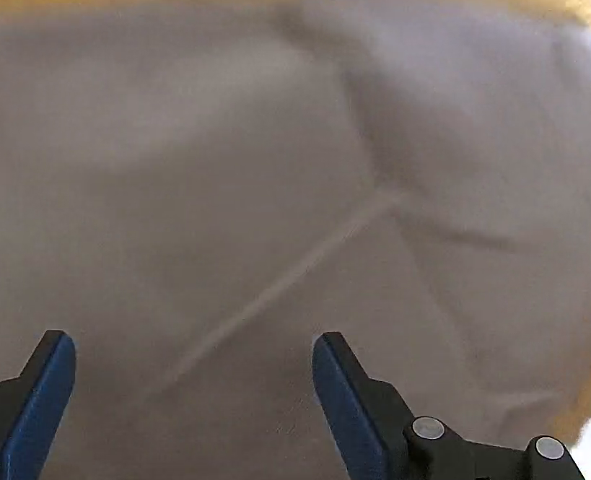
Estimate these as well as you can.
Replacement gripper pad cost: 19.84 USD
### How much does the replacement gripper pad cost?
19.84 USD

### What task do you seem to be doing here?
Possibly handling or smoothing a cloth-like sheet.

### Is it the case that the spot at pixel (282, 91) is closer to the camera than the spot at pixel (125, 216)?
No

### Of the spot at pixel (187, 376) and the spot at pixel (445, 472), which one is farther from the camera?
The spot at pixel (187, 376)

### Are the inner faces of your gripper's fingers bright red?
No, they're dark blue.

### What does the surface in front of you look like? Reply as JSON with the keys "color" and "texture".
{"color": "greyish brown", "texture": "creased"}

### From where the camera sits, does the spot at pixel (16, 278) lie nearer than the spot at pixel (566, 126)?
Yes

